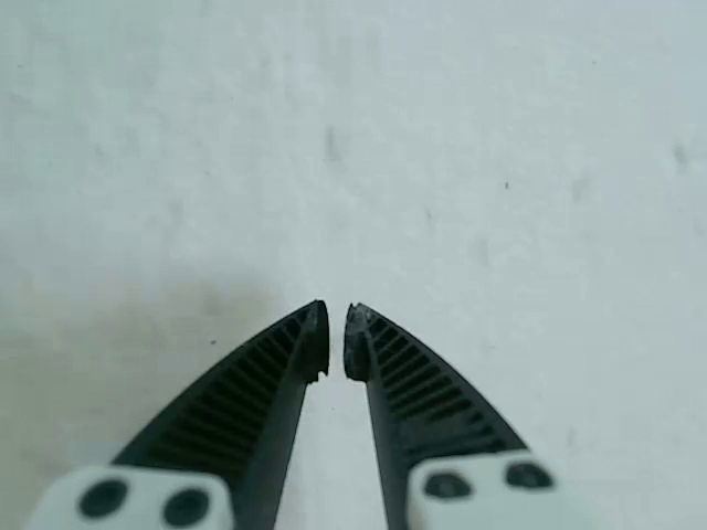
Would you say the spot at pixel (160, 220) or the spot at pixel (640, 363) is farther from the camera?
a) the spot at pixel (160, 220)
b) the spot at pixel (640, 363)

b

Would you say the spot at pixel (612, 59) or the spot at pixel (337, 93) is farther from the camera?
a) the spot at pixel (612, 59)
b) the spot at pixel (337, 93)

a

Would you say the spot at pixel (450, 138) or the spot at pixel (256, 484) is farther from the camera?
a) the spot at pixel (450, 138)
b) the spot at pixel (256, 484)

a

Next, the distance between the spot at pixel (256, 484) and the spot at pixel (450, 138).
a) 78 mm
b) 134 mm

b

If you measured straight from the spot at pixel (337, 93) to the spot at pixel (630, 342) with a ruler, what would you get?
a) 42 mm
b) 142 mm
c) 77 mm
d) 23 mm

b

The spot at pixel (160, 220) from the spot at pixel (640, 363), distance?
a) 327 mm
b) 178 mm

b

